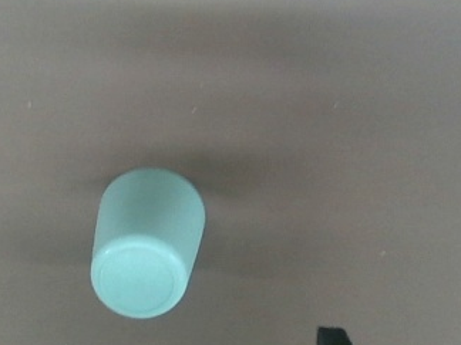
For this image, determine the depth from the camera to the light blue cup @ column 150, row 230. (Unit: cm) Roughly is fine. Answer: About 32 centimetres.
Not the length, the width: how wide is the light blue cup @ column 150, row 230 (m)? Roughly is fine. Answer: About 0.06 metres.
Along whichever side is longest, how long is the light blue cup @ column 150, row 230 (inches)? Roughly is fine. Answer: About 4 inches.
